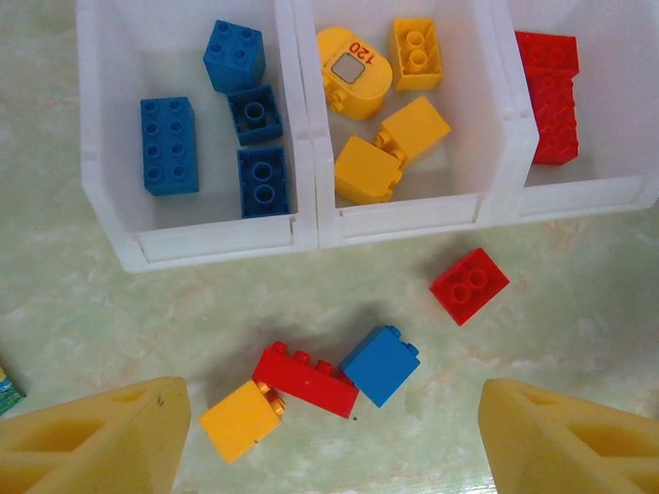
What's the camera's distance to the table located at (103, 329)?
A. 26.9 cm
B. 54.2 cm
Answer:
A.
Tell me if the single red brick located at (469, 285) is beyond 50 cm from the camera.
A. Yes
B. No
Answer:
B.
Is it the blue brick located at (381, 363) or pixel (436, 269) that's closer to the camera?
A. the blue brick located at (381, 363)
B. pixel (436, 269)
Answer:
A.
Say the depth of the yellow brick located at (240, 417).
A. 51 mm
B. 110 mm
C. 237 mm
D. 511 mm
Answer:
C.
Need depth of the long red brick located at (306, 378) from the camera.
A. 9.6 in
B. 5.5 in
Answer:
A.
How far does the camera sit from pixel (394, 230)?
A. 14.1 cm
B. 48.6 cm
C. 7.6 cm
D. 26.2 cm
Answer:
D.
